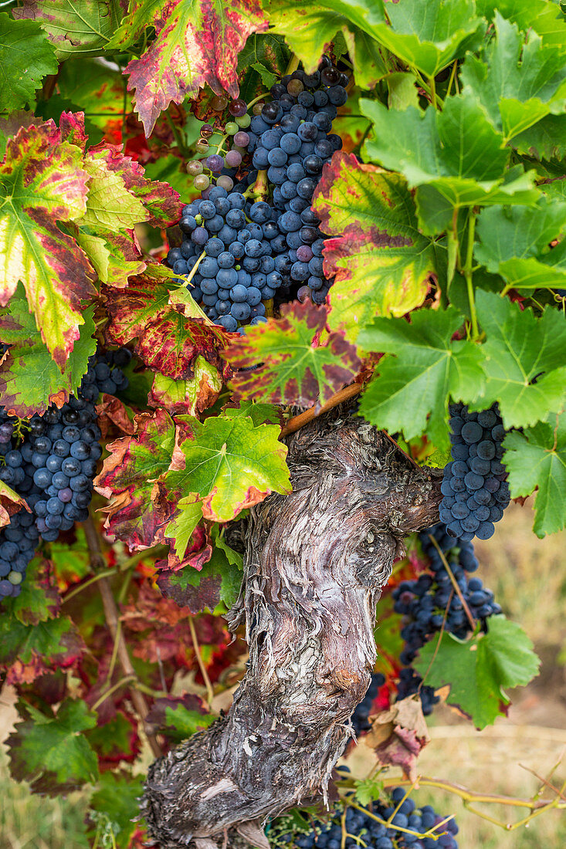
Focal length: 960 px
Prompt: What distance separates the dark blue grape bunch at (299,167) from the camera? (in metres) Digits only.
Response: 0.703

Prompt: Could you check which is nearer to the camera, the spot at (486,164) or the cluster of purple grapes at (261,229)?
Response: spot at (486,164)

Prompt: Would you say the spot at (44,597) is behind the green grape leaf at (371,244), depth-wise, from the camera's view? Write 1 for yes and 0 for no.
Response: 1

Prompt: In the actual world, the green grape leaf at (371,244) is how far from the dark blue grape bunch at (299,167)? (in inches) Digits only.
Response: 3.6

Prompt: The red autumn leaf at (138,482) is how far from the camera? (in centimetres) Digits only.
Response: 73.6

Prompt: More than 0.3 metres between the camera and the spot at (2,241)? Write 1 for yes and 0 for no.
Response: 1

